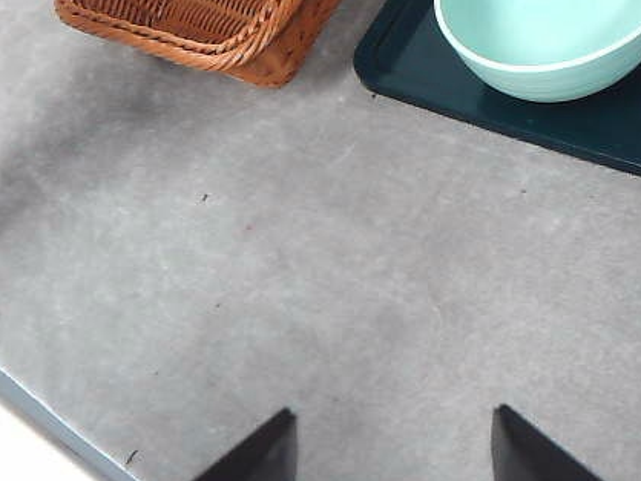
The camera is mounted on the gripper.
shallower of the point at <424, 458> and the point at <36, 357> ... the point at <424, 458>
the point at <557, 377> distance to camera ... 302 mm
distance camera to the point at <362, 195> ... 392 mm
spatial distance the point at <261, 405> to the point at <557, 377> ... 150 mm
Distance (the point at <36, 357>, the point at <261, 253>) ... 156 mm
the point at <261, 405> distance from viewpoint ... 359 mm
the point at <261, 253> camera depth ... 404 mm
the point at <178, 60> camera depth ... 415 mm
